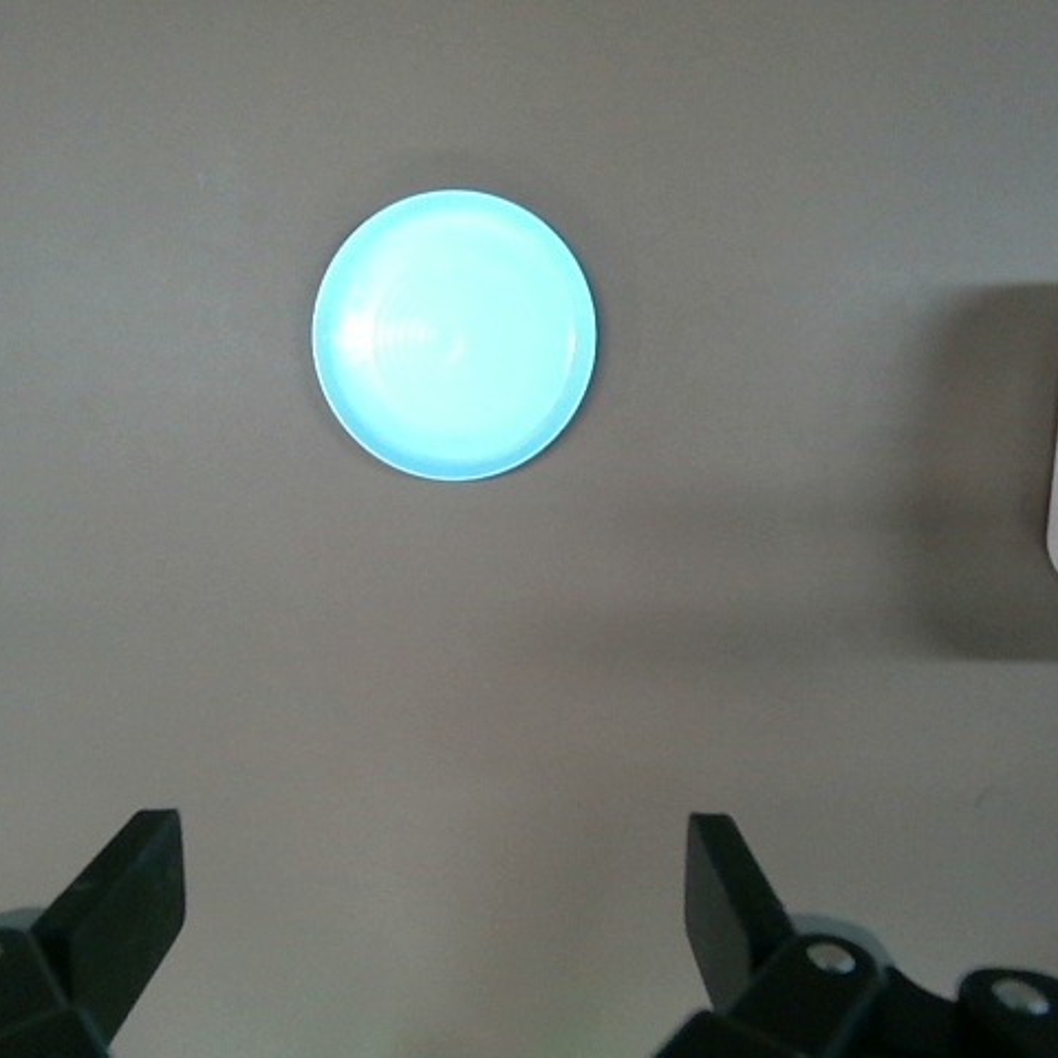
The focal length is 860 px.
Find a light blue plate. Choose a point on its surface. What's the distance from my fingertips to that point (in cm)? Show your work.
Where the fingertips would meet: pixel (433, 861), depth ~ 16.4 cm
Light blue plate: pixel (452, 309), depth ~ 56.8 cm
Ahead = object depth - fingertip depth = 56.8 - 16.4 = 40.4 cm
Right of the fingertips ~ -1.3 cm
Down from the fingertips ~ -21.4 cm
Distance = sqrt(ahead**2 + right**2 + down**2) = sqrt(40.4**2 + (-1.3)**2 + (-21.4)**2) = 45.7 cm
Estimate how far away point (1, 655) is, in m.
0.62
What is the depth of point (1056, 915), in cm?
63.2
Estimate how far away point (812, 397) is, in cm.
57.7
